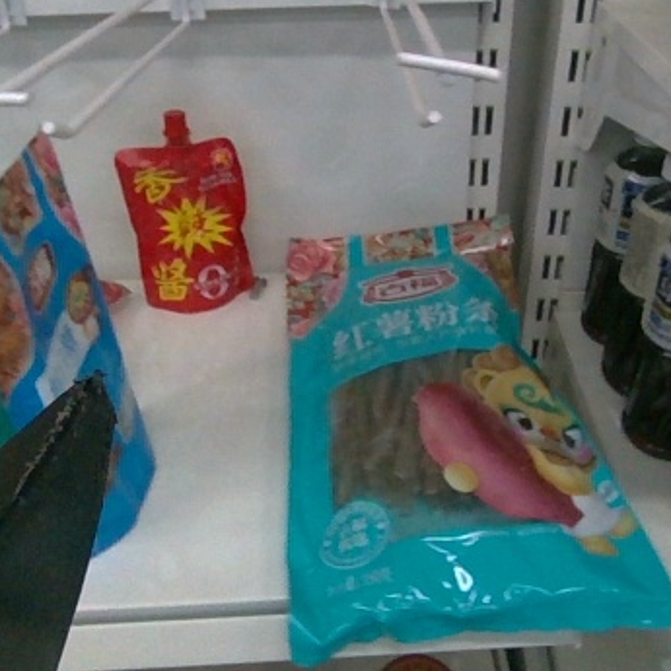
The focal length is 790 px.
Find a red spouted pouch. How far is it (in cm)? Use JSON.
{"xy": [181, 187], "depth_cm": 62.7}
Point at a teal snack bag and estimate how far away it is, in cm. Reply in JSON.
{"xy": [459, 506], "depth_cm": 43.3}
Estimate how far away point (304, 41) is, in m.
0.623
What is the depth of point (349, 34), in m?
0.621
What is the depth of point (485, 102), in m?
0.666
